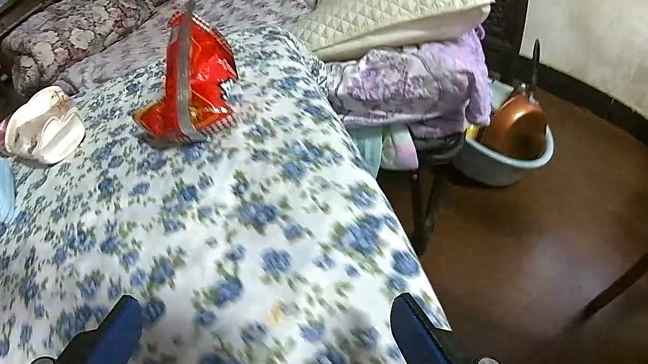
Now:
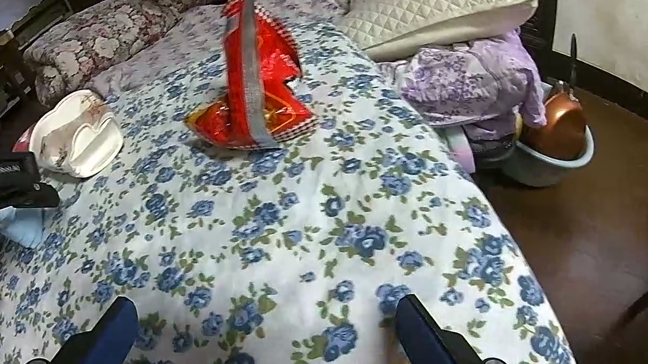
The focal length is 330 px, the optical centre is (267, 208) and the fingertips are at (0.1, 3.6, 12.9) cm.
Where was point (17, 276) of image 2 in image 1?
out of view
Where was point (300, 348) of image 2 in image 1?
[200, 297]
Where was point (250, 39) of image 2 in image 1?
[185, 49]
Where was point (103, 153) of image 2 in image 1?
[68, 142]
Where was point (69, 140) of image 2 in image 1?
[39, 131]
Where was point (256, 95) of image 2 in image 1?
[185, 97]
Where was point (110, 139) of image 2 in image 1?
[74, 130]
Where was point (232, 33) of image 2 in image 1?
[173, 43]
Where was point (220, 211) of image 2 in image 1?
[153, 191]
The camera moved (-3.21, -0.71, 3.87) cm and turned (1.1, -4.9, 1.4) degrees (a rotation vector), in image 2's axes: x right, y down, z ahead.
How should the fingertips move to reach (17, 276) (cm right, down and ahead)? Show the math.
Match in image 1: out of view, so can't triangulate
Depth by eye ≈ 19.3 cm
Right of the camera ≈ -19.0 cm
Down from the camera ≈ 5.1 cm
Offset = (right, down, depth) - fingertips = (-19.0, 5.1, 19.3) - (0.1, 3.6, 12.9) = (-19.1, 1.5, 6.4) cm
Between the fingers? no
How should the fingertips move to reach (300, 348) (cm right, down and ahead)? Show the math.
Match in image 1: (200, 297)
Lens distortion: too large to triangulate
Depth by eye ≈ 12.0 cm
Right of the camera ≈ 1.3 cm
Down from the camera ≈ 5.4 cm
Offset = (right, down, depth) - fingertips = (1.3, 5.4, 12.0) - (0.1, 3.6, 12.9) = (1.2, 1.8, -0.9) cm
Between the fingers? maybe
